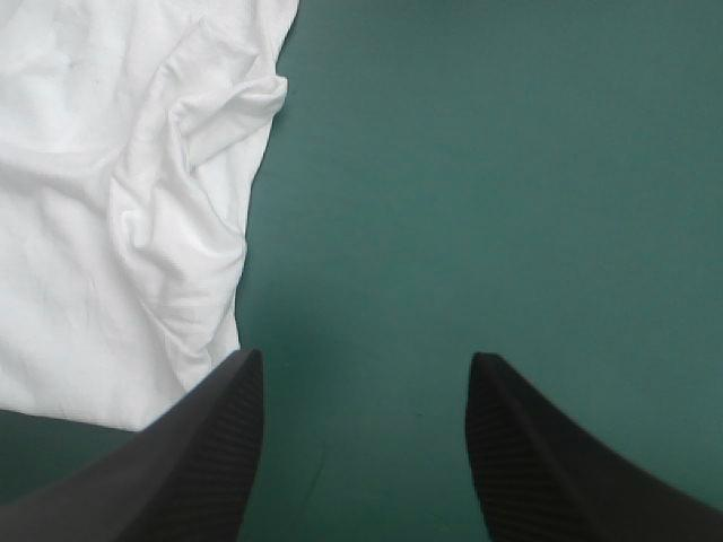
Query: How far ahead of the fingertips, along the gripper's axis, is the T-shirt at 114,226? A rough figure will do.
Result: 183 millimeters
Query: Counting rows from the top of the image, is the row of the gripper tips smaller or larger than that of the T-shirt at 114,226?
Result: larger
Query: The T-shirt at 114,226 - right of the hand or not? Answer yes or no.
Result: no
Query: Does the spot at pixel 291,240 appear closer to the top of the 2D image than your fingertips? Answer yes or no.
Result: yes
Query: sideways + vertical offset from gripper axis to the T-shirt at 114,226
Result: 134 millimeters to the left, then 24 millimeters down
